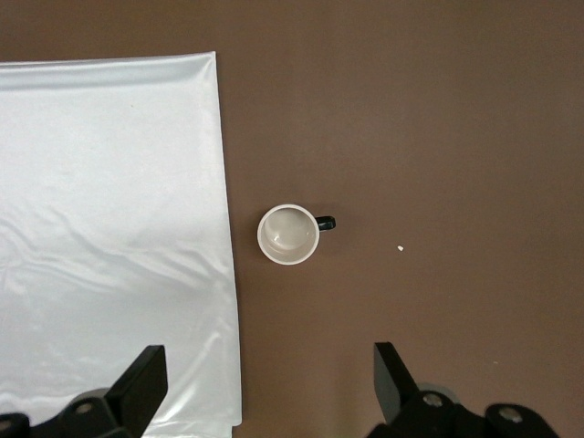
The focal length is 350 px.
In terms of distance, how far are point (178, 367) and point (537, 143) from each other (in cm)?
76.5

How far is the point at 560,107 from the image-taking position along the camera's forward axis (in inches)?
23.91

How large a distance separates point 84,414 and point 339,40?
621 mm

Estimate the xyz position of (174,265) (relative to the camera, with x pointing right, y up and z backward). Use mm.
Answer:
(-214, -80, -633)

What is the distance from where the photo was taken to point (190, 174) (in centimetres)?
61.3

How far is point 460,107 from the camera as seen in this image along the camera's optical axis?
23.82 inches

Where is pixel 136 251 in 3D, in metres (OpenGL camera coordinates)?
(-0.282, -0.055, -0.629)

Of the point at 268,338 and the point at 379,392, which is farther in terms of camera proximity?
the point at 268,338

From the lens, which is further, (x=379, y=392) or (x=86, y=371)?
(x=86, y=371)

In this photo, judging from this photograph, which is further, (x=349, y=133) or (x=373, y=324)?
(x=373, y=324)

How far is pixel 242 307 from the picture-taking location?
2.118 feet

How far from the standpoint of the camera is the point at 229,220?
2.051ft

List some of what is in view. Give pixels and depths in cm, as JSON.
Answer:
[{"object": "cloth", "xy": [110, 227], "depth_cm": 62.2}, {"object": "white mug", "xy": [288, 235], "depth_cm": 62.7}]

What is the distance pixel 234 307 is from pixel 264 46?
458 millimetres

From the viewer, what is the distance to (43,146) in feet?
1.973

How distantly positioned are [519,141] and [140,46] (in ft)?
2.196

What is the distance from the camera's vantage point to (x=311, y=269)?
0.639m

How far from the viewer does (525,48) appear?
594mm
